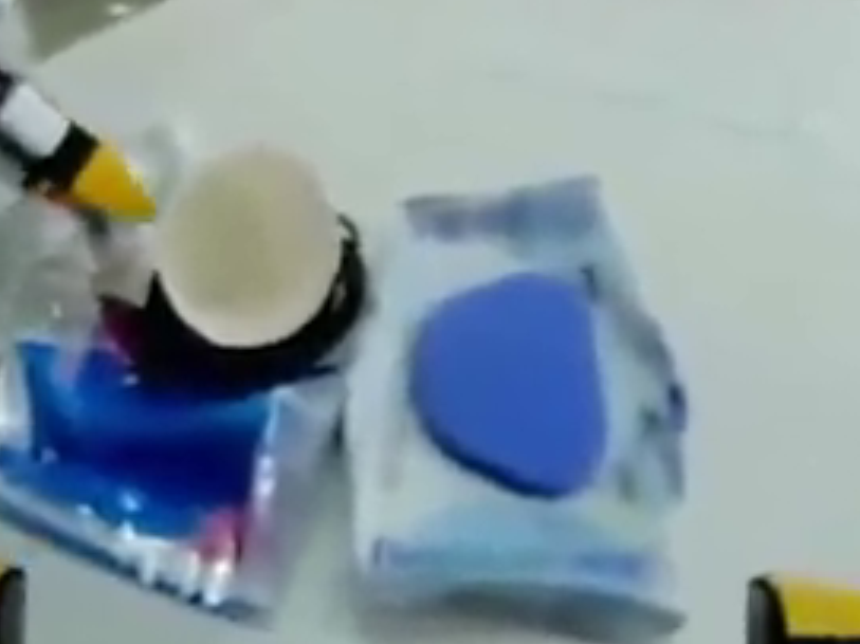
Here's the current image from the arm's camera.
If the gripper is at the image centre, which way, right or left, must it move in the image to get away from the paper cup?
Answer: right
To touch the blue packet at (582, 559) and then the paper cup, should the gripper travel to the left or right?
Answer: left
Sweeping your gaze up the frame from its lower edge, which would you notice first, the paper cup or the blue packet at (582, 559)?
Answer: the blue packet
